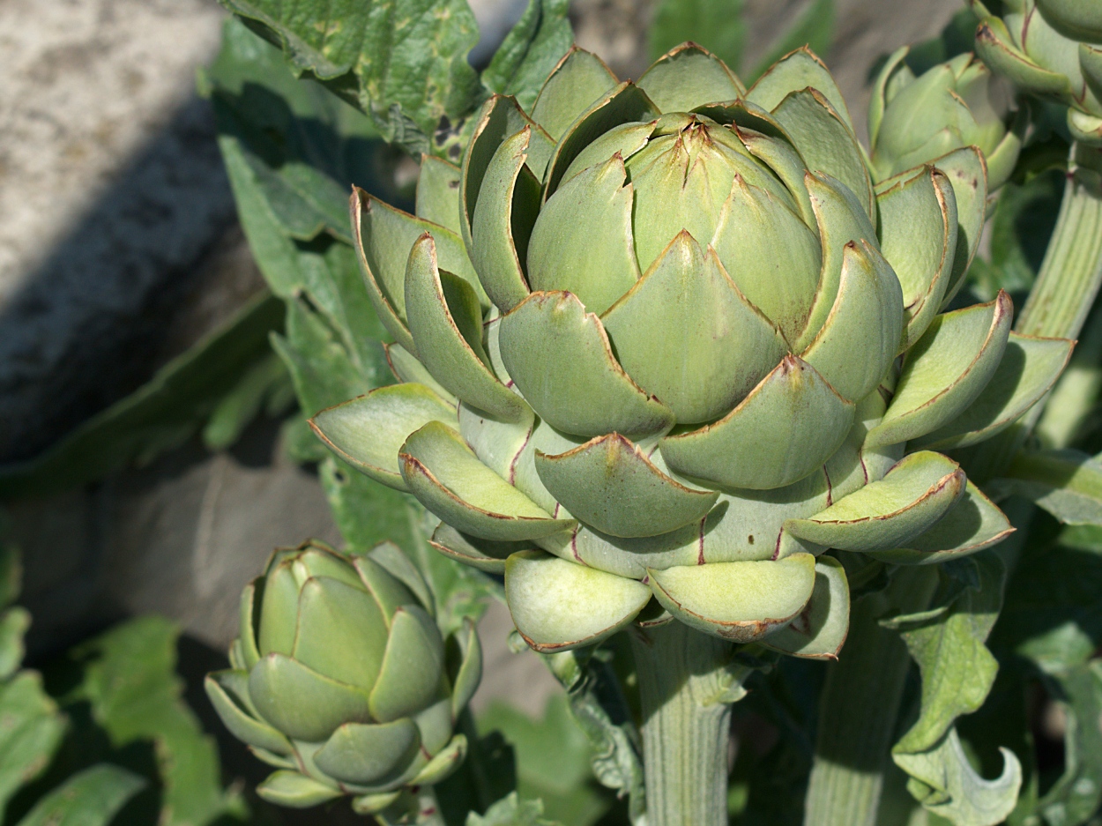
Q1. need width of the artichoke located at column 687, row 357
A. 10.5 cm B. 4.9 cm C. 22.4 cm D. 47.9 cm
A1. A

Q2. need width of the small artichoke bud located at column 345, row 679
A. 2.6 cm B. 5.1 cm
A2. B

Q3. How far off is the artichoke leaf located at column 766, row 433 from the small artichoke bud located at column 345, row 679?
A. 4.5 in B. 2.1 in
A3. A

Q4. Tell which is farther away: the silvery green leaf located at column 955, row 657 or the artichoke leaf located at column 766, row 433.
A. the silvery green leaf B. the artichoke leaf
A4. A

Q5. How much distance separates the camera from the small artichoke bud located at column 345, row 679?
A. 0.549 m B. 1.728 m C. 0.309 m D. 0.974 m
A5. C

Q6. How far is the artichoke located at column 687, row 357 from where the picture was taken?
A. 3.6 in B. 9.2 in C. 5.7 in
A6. B

